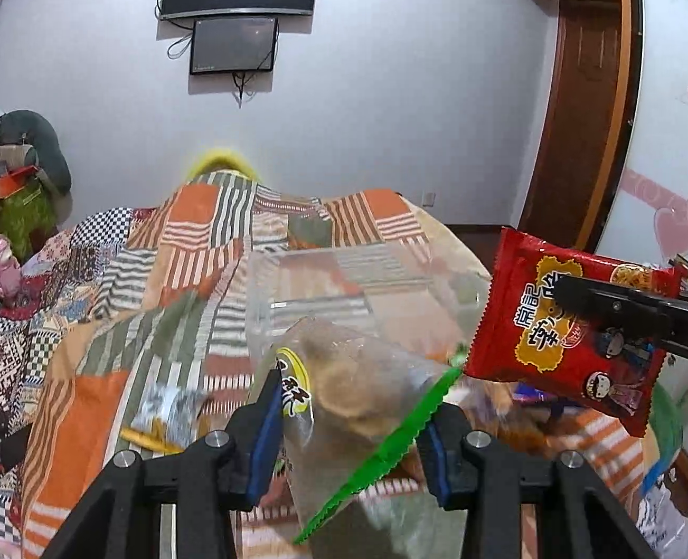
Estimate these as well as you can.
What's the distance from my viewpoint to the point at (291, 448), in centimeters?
About 10.0 cm.
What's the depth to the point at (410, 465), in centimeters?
The point at (410, 465) sits about 20.5 cm away.
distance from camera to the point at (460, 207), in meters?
Estimated at 2.132 m.
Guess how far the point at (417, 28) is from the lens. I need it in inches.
Roughly 53.3 in from the viewpoint.
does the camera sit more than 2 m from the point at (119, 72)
No
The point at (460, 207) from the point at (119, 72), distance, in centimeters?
roughly 223.2 cm
